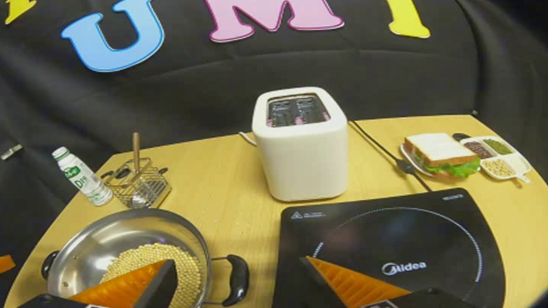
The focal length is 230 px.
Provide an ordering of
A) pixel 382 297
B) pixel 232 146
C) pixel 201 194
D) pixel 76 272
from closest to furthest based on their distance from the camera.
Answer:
pixel 382 297, pixel 76 272, pixel 201 194, pixel 232 146

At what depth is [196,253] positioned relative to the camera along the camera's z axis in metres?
0.264

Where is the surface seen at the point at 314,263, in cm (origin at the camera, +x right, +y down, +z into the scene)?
(2.9, 7.6, 12.8)

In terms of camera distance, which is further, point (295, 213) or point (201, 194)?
point (201, 194)

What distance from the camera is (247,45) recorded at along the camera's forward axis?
1.731 ft

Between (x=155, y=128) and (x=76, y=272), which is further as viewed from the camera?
(x=155, y=128)

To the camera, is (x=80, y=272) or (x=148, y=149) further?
(x=148, y=149)

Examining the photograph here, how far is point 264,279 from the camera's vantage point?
0.826 feet

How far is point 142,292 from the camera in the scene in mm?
77

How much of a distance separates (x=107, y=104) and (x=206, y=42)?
16.08 inches

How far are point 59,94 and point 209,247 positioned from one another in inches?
32.50

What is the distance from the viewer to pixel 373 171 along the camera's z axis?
1.283 feet

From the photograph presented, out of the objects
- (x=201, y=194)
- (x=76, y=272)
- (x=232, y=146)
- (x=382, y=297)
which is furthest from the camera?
(x=232, y=146)

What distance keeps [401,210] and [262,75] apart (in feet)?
1.643

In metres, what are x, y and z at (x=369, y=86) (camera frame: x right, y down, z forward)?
(0.292, -0.237, 0.606)

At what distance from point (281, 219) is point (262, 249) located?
0.208ft

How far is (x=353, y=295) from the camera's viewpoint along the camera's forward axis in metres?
0.083

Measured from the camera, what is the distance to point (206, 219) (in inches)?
14.56

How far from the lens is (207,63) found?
55.4 centimetres

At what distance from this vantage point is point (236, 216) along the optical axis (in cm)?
36.6

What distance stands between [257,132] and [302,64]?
0.388 meters

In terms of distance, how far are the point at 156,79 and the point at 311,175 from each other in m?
0.536

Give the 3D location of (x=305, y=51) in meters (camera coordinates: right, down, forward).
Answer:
(0.097, -0.314, 0.542)
